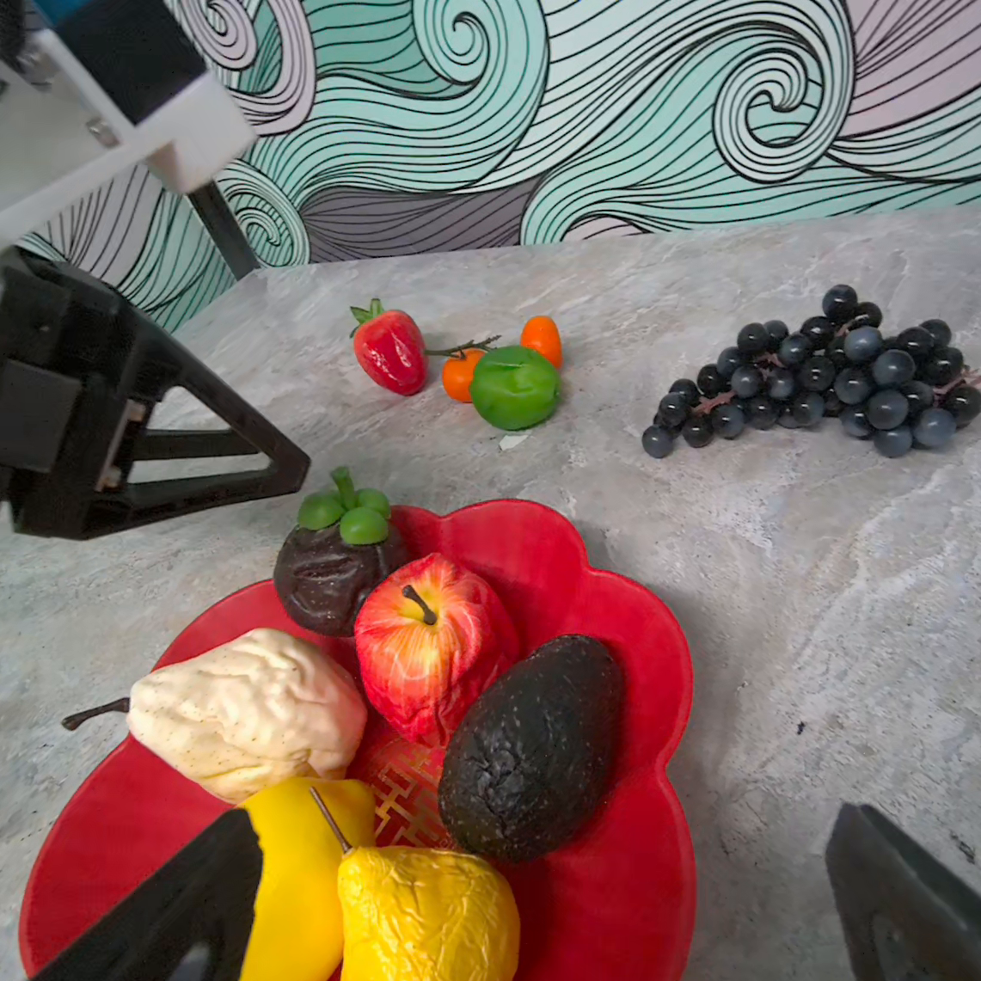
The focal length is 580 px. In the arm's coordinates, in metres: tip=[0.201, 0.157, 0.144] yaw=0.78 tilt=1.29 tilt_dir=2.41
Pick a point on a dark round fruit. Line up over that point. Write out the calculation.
Dark round fruit: pixel (331, 577)
Where the gripper would land: (617, 974)
Error right in the picture ≈ -0.107 m
Error up in the picture ≈ 0.131 m
Picture right, in the arm's axes = (cos(yaw), sin(yaw)) = (cos(0.78), sin(0.78)) = (0.711, 0.703)
Picture up, in the arm's axes = (-sin(yaw), cos(yaw)) = (-0.703, 0.711)
Move = error right × picture right + error up × picture up = -0.107 × (0.711, 0.703) + 0.131 × (-0.703, 0.711) = (-0.168, 0.018) m
New position = tip + move = (0.201, 0.157) + (-0.168, 0.018) = (0.033, 0.175) m
Length of the move = √((-0.168)² + 0.018²) = 0.169 m
Already lined up (within 0.02 m)? 0.169 ≥ 0.02, so no
